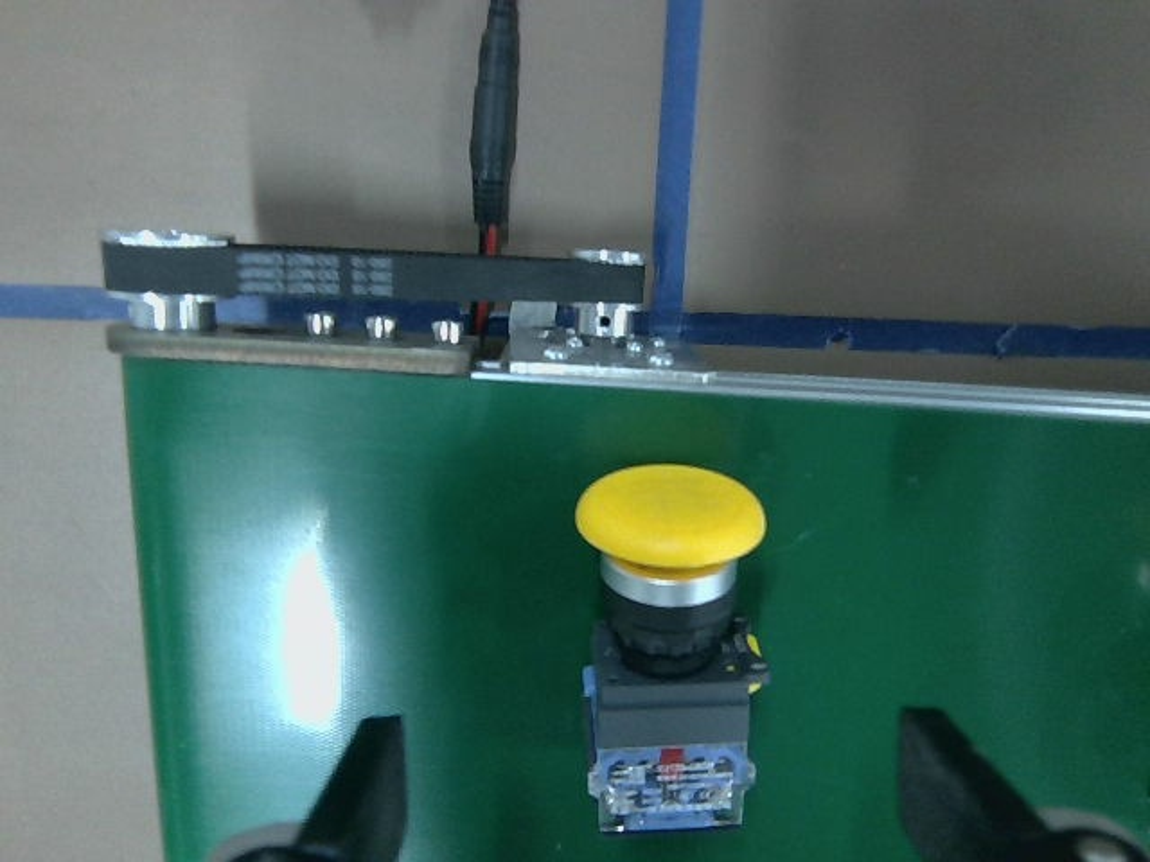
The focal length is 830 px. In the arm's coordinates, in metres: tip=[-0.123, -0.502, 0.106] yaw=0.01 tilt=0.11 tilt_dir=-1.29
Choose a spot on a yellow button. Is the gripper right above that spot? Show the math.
Yellow button: at (665, 516)
Going straight down, the gripper lands at: (633, 670)
Error right in the picture ≈ 0.008 m
Error up in the picture ≈ 0.035 m
Picture right, in the arm's axes = (cos(yaw), sin(yaw)) = (cos(0.01), sin(0.01)) = (1.000, 0.010)
Picture up, in the arm's axes = (-sin(yaw), cos(yaw)) = (-0.010, 1.000)
Move = error right · picture right + error up · picture up = 0.008 · (1.000, 0.010) + 0.035 · (-0.010, 1.000) = (0.008, 0.035) m
Goal = tip + move = (-0.123, -0.502) + (0.008, 0.035) = (-0.115, -0.467) m
Distance to move = √(0.008² + 0.035²) = 0.036 m
Lined up (within 0.02 m)? 0.036 ≥ 0.02, so no
